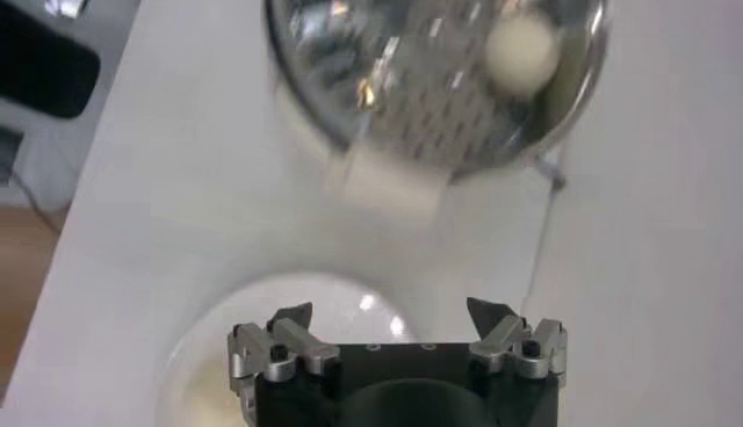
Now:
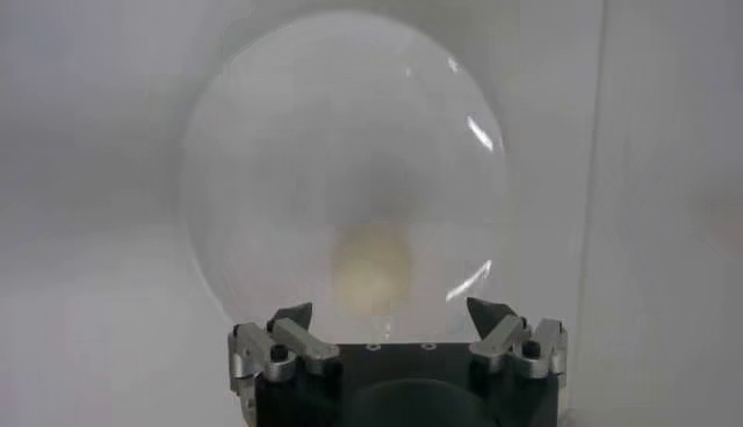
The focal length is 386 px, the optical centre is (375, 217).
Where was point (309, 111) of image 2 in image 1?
hidden
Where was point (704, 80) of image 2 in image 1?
[582, 364]
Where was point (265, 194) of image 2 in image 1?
[216, 397]
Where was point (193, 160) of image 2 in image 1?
[167, 369]
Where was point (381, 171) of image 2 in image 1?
hidden
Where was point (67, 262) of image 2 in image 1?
out of view
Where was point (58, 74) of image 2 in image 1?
[89, 299]
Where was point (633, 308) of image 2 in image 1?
out of view
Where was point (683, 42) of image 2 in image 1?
[576, 322]
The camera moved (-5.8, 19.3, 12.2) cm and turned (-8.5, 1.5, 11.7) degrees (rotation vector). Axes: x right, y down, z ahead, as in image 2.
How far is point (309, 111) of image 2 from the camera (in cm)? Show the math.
Same point in image 1: hidden, so can't triangulate
Estimated depth: about 34.5 cm
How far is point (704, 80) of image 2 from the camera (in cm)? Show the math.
Same point in image 1: (582, 364)
Lens distortion: small
With the camera's turn undone = (582, 364) rotated by (8.5, -1.5, -11.7) degrees = (581, 259)
Shift in y = 259 - 80 = 179 px
Pixels from centre = 259 - 217 = 42 px
Depth = (focal length * move down - pixels from centre * move ahead) / shift = (386 * 19.3 - 42 * 12.2) / 179 = (7449.8 - 512.4) / 179 = 6937.4 / 179 = 38.8 cm
